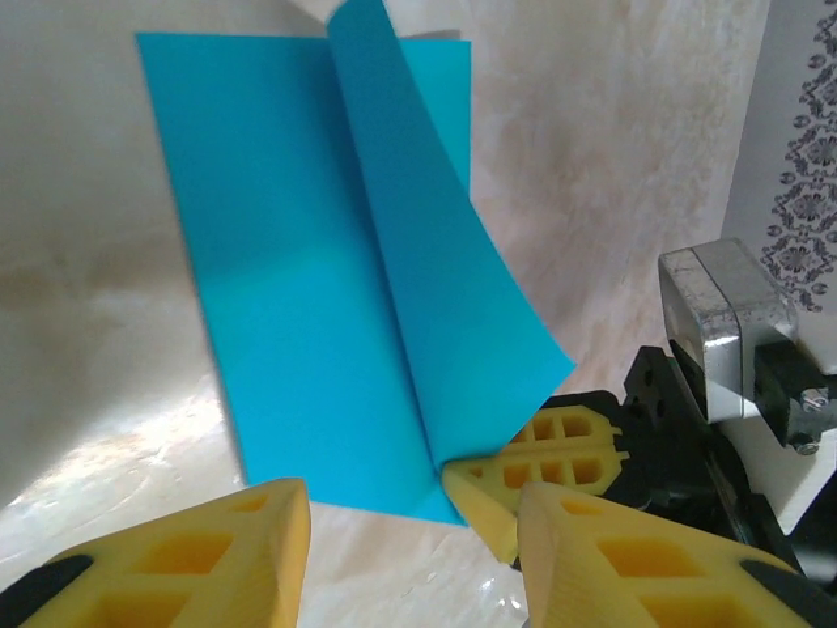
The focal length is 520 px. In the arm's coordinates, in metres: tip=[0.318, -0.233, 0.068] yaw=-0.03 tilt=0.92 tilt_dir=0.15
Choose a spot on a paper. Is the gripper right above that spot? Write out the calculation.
Paper: at (382, 349)
Where the gripper would land: (243, 418)
Offset right in the image ≈ 0.049 m
Offset up in the image ≈ 0.003 m
Image right, in the arm's axes = (cos(yaw), sin(yaw)) = (cos(-0.03), sin(-0.03)) = (1.000, -0.030)
Image up, in the arm's axes = (-sin(yaw), cos(yaw)) = (0.030, 1.000)
Move = offset right × image right + offset up × image up = 0.049 × (1.000, -0.030) + 0.003 × (0.030, 1.000) = (0.049, 0.002) m
Target = tip + move = (0.318, -0.233) + (0.049, 0.002) = (0.367, -0.231) m
Distance to move = √(0.049² + 0.002²) = 0.049 m
Lined up (within 0.02 m)? 0.049 ≥ 0.02, so no
